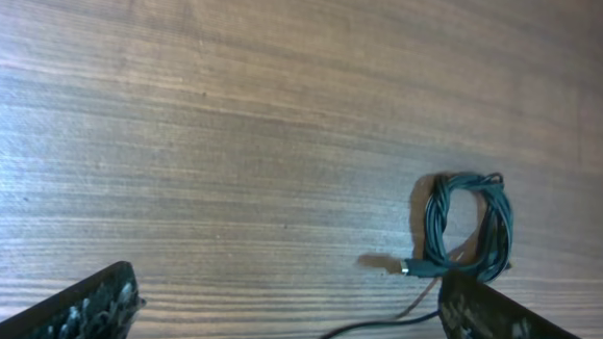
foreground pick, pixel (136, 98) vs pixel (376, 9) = pixel (136, 98)
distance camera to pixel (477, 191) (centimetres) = 32.6
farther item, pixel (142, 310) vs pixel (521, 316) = pixel (142, 310)
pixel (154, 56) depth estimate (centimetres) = 23.1
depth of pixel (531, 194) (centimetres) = 35.4
